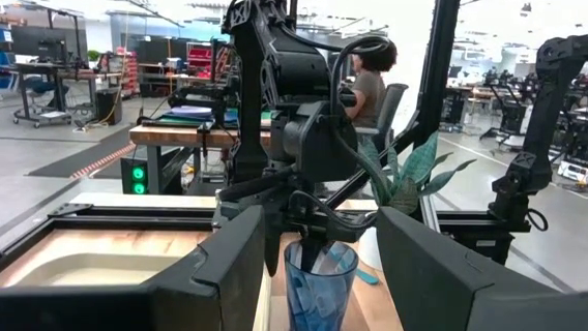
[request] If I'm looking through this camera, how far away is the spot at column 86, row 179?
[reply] Roughly 3109 millimeters from the viewpoint.
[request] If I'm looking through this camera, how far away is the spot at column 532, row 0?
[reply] Roughly 4704 millimeters from the viewpoint.
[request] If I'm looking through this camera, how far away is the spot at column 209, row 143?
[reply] Roughly 1651 millimeters from the viewpoint.
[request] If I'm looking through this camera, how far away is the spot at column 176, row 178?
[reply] Roughly 2178 millimeters from the viewpoint.
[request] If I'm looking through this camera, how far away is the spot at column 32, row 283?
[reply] Roughly 483 millimeters from the viewpoint.
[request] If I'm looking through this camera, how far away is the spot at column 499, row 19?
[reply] Roughly 4836 millimeters from the viewpoint.
